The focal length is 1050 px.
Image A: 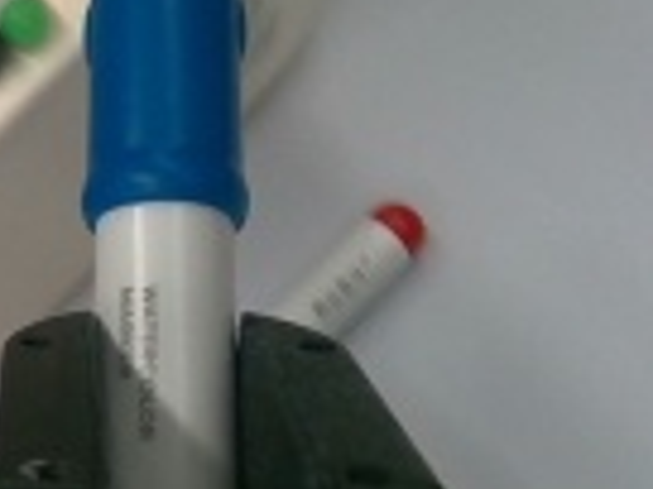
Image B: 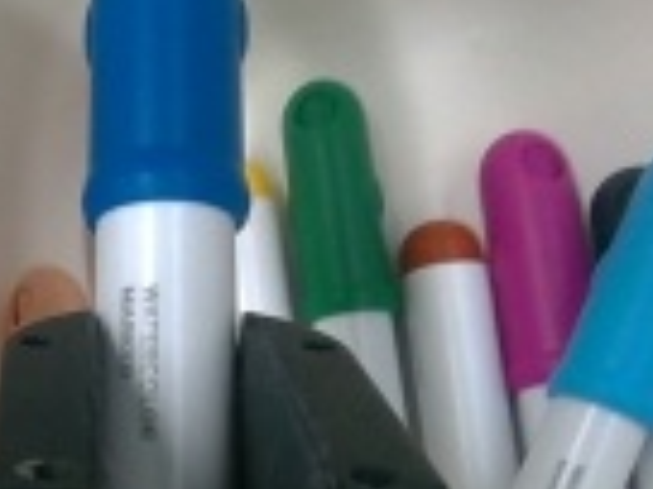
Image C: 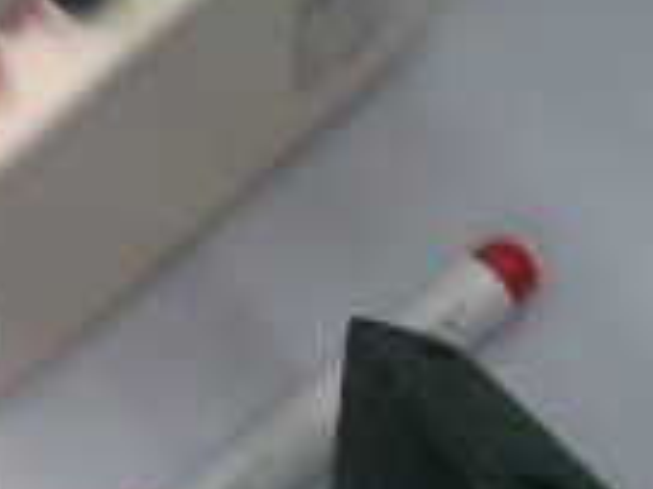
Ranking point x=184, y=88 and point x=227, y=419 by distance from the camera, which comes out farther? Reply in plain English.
Point x=227, y=419 is the more distant one.
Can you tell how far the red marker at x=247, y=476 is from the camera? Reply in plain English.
Close to 19.9 cm.
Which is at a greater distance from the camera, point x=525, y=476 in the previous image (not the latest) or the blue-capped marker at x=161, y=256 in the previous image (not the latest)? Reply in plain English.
Looks like point x=525, y=476 in the previous image (not the latest).
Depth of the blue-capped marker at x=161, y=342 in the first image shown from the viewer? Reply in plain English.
That's 9.5 cm.
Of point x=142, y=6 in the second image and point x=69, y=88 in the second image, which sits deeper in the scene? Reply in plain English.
Point x=69, y=88 in the second image, by depth.
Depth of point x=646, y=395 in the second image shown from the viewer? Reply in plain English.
16.8 cm from the camera.
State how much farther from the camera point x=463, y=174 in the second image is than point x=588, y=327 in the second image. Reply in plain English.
I'd say 3.1 cm.
